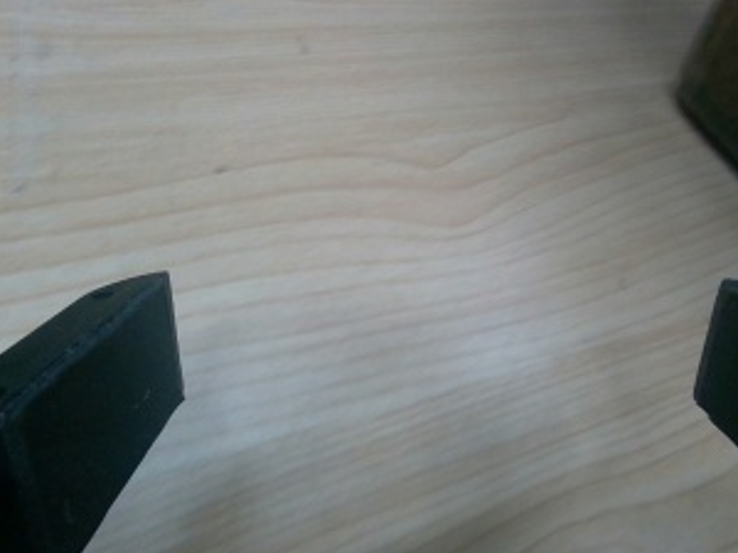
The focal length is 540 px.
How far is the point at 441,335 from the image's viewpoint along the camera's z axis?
138 millimetres

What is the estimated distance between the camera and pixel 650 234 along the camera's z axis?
0.163 meters

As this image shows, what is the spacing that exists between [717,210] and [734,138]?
1.27 inches

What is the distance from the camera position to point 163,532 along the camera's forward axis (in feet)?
0.358

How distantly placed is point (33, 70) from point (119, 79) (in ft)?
0.095

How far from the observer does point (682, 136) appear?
19.3 cm

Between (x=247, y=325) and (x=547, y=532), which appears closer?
(x=547, y=532)

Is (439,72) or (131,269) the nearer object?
(131,269)

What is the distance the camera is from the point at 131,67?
0.190 m

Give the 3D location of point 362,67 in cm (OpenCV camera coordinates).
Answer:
(-0.2, -7.9, 20.1)

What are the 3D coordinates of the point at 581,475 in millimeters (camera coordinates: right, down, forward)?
(49, 46, 120)

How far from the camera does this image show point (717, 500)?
11.5 centimetres

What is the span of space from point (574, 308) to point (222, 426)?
9.6 cm

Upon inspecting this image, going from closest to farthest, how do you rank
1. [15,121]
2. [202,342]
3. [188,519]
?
[188,519] → [202,342] → [15,121]

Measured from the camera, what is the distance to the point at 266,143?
0.173 meters

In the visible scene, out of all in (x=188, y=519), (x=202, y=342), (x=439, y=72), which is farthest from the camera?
(x=439, y=72)

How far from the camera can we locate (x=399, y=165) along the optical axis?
0.172m

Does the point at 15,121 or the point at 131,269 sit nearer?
the point at 131,269

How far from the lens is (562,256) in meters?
0.156

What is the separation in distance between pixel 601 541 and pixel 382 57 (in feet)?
0.578

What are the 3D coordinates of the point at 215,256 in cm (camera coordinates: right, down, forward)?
(-4.1, -0.5, 14.6)

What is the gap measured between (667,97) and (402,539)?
19.4cm

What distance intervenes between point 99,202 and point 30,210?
1.8 centimetres
